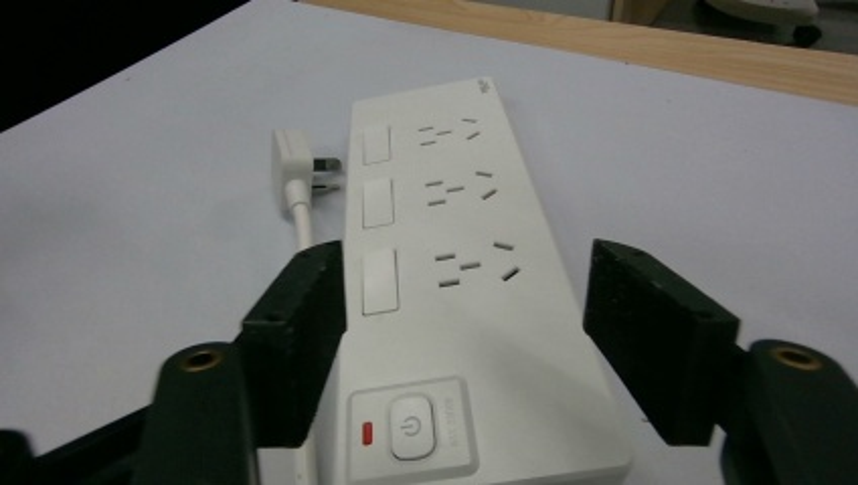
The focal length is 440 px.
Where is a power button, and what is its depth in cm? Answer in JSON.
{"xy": [409, 429], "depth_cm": 13.1}
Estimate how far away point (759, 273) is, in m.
0.174
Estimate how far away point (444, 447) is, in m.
0.127
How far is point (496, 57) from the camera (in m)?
0.318
